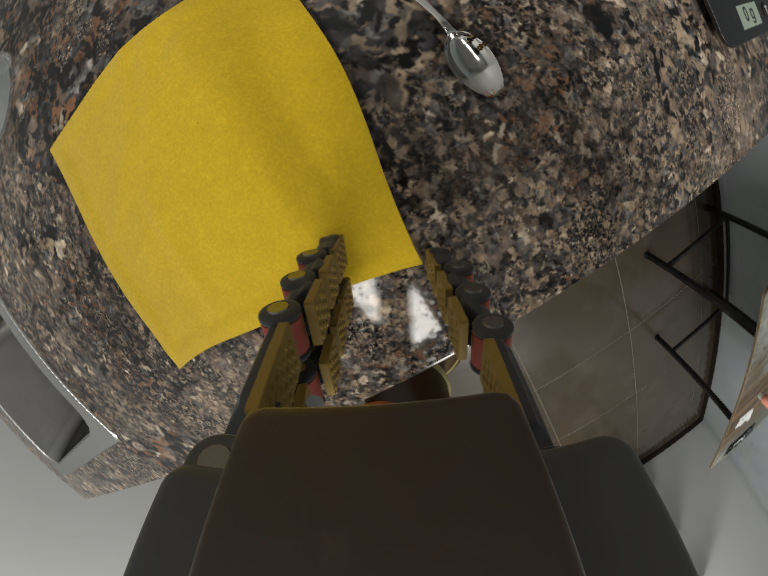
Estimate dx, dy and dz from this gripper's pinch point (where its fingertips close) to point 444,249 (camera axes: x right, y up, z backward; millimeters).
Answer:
(31, 18, -7)

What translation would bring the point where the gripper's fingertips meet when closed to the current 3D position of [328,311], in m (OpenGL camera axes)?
(-0.024, -0.012, 0.042)

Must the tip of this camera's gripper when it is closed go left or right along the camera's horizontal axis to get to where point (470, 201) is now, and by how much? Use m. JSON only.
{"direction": "right", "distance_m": 0.053}

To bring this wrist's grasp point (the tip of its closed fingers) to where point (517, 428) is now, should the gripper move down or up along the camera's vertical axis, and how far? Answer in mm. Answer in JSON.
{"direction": "down", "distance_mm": 17}

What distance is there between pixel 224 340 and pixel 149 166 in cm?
14.5

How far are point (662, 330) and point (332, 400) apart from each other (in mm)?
1970

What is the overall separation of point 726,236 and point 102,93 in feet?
6.805

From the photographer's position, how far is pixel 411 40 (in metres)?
0.154

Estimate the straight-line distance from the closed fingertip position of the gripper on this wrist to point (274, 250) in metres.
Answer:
0.087

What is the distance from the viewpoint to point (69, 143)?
15.9 centimetres

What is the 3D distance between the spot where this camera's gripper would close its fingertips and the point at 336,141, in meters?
0.088

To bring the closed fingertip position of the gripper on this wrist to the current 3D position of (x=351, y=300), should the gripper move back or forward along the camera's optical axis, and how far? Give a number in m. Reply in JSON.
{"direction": "forward", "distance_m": 0.020}

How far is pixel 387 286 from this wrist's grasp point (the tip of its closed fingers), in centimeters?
5.6

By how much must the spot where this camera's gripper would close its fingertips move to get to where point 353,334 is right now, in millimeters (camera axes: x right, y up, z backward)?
(-25, -38, -73)

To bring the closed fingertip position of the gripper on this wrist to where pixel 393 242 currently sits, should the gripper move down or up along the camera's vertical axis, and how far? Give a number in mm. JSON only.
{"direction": "up", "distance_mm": 25}

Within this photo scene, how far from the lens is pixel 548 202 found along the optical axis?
0.198m

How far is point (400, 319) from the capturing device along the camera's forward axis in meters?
0.237

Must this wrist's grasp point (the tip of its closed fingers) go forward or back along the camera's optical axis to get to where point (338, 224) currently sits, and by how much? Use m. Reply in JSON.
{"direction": "forward", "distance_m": 0.032}

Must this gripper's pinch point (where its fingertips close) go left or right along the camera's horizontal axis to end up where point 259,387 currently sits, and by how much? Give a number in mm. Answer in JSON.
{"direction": "left", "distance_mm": 32}

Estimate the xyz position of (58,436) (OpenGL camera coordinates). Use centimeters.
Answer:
(-82.7, -37.7, -47.6)
